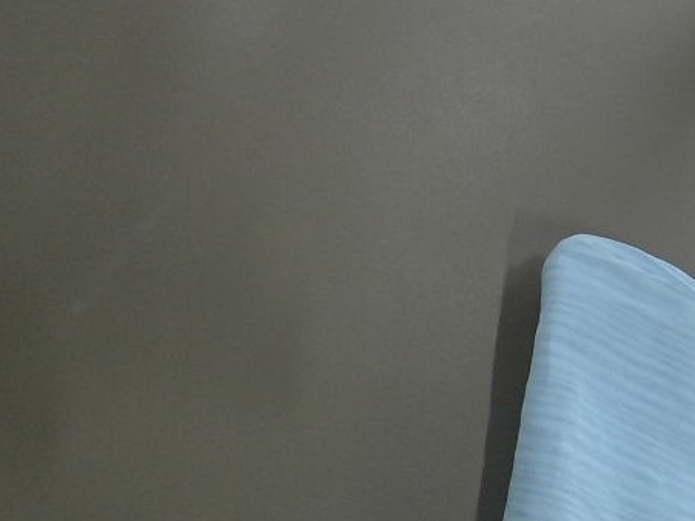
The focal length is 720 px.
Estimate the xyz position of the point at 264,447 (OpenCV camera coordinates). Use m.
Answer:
(-0.026, 0.059, 0.230)

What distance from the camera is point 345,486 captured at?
0.235 m

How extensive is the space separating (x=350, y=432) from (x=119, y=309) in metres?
0.084

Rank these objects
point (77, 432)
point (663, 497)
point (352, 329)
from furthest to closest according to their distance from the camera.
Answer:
point (663, 497) > point (352, 329) > point (77, 432)

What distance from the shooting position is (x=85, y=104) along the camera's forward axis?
0.787 feet

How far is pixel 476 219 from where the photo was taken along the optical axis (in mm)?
284

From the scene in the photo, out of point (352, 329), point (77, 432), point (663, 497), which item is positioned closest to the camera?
point (77, 432)

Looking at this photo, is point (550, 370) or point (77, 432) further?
point (550, 370)

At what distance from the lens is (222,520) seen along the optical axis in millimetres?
219

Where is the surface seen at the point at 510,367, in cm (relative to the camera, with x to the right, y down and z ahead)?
(6.2, 4.1, 27.1)

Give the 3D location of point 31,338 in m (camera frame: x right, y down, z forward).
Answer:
(-0.092, 0.023, 0.215)

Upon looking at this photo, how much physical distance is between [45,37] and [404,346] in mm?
159

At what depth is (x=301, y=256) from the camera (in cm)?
25.3

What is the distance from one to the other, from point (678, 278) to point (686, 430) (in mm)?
63

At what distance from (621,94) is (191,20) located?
0.656 ft

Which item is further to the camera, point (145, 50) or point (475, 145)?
point (475, 145)

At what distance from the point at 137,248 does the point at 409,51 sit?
5.45 inches

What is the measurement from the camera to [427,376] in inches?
10.12

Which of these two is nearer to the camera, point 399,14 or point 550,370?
point 550,370

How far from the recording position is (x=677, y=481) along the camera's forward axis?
28.1cm

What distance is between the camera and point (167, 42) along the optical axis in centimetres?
25.7

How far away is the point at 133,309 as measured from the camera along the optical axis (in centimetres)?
22.7

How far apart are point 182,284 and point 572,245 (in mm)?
149
